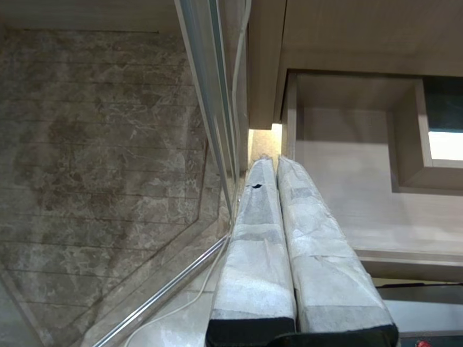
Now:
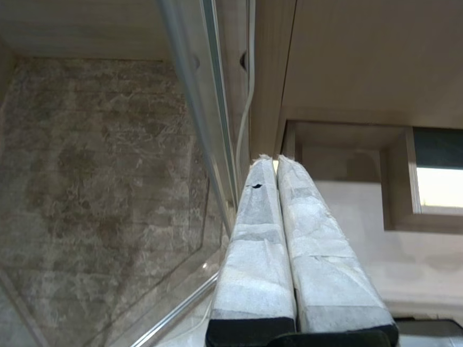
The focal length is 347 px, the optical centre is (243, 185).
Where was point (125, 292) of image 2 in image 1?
[117, 265]
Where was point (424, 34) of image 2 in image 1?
out of view
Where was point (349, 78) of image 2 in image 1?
[353, 7]
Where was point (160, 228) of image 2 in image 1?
[154, 200]
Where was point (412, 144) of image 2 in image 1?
[422, 97]
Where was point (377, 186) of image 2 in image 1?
[384, 147]
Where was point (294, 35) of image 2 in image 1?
out of view
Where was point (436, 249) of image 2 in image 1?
[447, 211]
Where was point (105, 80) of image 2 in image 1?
[98, 52]
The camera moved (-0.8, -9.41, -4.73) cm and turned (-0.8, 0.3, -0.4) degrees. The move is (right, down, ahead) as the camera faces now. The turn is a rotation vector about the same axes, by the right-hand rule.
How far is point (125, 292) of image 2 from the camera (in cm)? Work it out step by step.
Match in image 1: (117, 265)
Lens distortion: small
With the camera's turn undone = (117, 265) rotated by (0.8, -0.3, 0.4) degrees = (115, 259)
Shift in y = 259 - 292 = -33 px
Pixels from centre = 259 - 185 = 74 px
Depth = (focal length * move down - pixels from centre * move ahead) / shift = (347 * (-9.41) - 74 * (-4.73)) / (-33) = (-3265.27 - (-350.02)) / (-33) = -2915.25 / (-33) = 88.3 cm
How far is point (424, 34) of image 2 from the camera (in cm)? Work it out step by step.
Match in image 1: out of view, so can't triangulate
Estimated depth ≈ 44.5 cm
